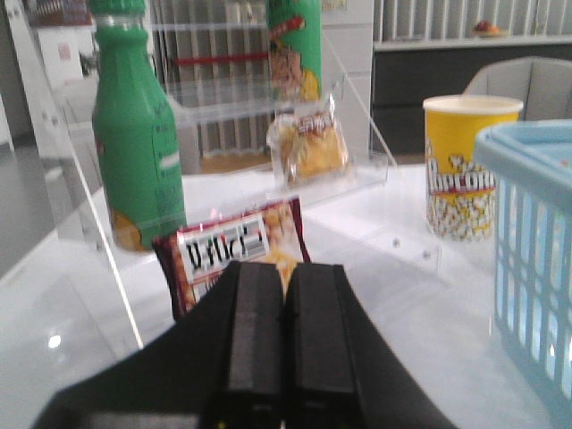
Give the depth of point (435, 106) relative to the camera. That's 57.5 centimetres.
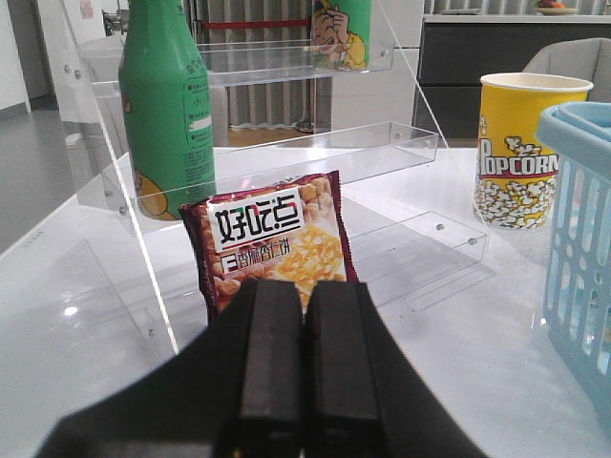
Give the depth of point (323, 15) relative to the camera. That's 50.7 centimetres.
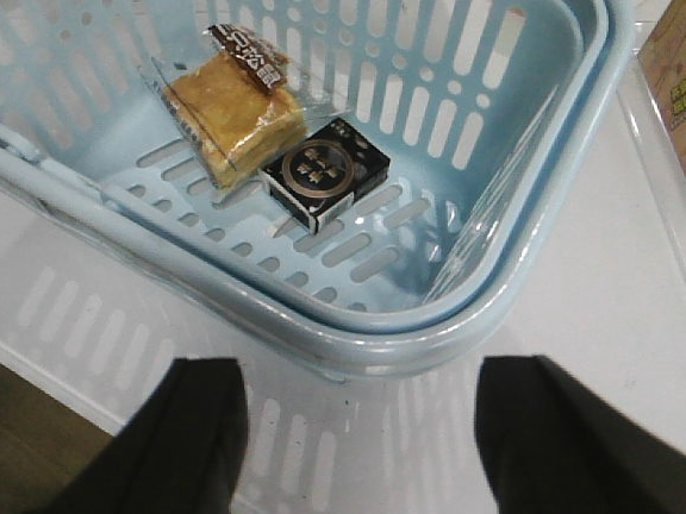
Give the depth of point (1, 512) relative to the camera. That's 101.8 centimetres.
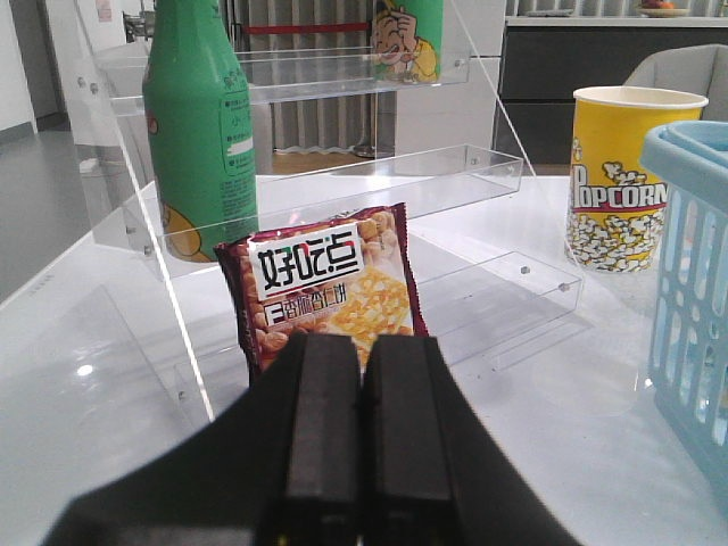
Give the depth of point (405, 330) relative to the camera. That's 41.3 centimetres.
